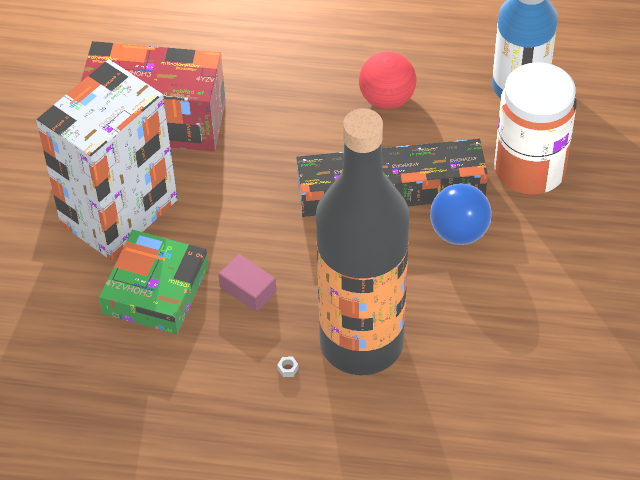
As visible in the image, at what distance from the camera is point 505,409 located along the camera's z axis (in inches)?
59.07

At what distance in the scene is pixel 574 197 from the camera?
1.637 m

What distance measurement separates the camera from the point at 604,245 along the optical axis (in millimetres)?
1603

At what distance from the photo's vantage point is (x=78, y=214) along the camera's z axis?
1.581 metres

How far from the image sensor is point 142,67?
164.4 centimetres

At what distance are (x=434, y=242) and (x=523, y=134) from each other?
0.133m

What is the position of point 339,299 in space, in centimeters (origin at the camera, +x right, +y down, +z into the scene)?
(1.6, 5.0, 143.6)

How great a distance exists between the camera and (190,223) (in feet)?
5.335

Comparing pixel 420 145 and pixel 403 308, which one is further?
pixel 420 145

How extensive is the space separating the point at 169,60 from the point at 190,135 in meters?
0.075

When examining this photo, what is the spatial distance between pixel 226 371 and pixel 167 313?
0.074 m

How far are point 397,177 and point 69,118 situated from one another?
313 mm

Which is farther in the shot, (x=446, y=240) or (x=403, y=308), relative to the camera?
(x=446, y=240)

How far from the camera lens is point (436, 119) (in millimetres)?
1697

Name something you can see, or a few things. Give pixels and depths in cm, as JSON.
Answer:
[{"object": "block", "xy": [247, 282], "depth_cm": 155.6}, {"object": "nut", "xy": [289, 371], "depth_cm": 151.7}]

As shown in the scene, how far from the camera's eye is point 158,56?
1652 millimetres

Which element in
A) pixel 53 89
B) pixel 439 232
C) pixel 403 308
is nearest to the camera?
pixel 403 308

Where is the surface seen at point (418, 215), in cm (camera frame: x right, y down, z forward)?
(9.3, -2.3, 162.7)
